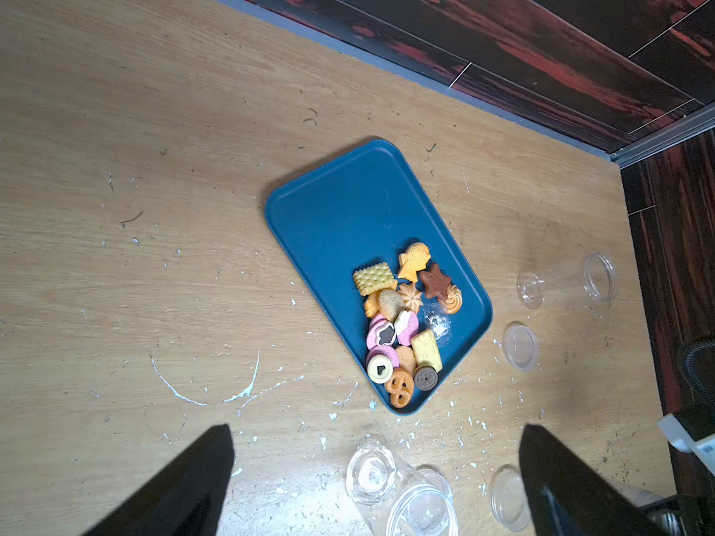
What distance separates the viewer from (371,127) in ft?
1.465

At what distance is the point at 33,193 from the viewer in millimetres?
289

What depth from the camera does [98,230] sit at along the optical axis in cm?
30.1

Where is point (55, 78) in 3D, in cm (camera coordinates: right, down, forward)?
(-29.7, -17.5, 31.4)

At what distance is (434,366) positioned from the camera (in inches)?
15.27

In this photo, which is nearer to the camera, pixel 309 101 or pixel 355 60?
pixel 309 101

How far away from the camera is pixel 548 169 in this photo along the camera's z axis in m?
0.589

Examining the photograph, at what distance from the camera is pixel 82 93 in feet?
1.050

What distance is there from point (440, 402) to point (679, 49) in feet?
2.112

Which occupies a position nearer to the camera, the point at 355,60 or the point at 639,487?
the point at 355,60

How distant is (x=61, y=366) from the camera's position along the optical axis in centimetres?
27.2

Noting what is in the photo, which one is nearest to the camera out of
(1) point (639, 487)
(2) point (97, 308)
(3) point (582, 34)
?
(2) point (97, 308)

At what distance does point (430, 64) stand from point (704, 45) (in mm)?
430

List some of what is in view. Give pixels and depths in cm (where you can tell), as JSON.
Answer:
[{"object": "small crinkly clear packet", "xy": [437, 325]}, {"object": "cookies", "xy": [401, 325], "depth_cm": 36.1}, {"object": "tray", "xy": [340, 217], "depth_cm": 39.7}]

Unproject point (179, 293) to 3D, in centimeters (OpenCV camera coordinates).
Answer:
(-18.0, 2.4, 31.5)

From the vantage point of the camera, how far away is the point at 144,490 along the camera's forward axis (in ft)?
0.224

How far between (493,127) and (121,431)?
66.0cm

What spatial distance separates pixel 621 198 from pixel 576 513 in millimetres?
850
